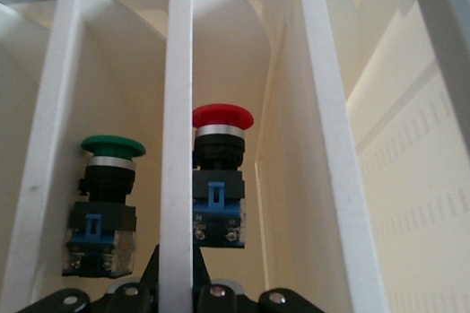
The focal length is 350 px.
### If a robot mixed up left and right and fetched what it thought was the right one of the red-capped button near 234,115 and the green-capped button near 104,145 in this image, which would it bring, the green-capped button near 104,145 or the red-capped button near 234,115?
the green-capped button

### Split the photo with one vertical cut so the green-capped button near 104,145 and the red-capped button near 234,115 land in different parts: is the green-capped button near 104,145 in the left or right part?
left

